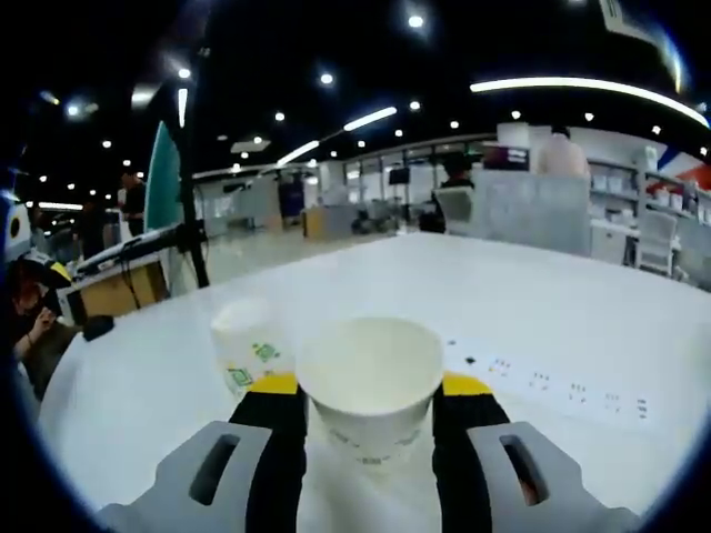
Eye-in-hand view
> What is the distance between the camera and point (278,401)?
Point (278,401) sits 79 mm from the camera.
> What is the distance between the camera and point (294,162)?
Point (294,162) sits 5302 mm from the camera.
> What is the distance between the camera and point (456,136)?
Point (456,136) sits 4711 mm from the camera.
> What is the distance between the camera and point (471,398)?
Point (471,398) sits 80 mm from the camera.
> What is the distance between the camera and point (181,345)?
Point (181,345) sits 235 mm from the camera.
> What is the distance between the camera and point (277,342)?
Point (277,342) sits 141 mm from the camera.
